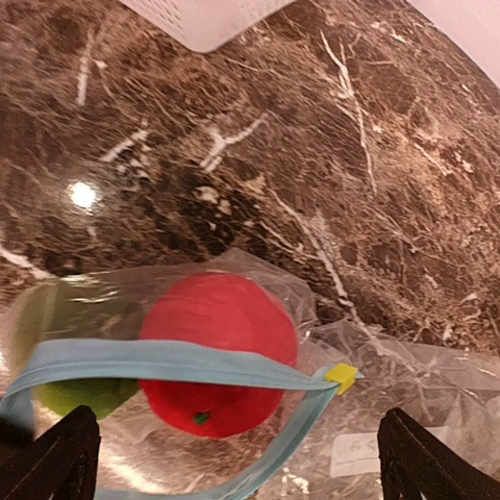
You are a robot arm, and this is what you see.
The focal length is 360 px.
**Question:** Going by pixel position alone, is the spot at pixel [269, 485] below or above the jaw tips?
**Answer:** below

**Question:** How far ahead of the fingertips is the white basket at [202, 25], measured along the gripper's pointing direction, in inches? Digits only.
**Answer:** 9.6

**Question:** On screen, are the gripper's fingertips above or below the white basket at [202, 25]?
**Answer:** below

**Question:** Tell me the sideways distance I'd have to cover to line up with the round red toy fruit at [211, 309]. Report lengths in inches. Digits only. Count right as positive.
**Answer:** -0.4

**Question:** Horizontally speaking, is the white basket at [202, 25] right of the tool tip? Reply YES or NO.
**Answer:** NO

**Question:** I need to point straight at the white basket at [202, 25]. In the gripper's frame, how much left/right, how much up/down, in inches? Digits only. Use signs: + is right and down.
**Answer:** [-1.2, -5.7]

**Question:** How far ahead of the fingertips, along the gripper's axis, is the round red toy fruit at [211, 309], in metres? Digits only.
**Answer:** 0.054

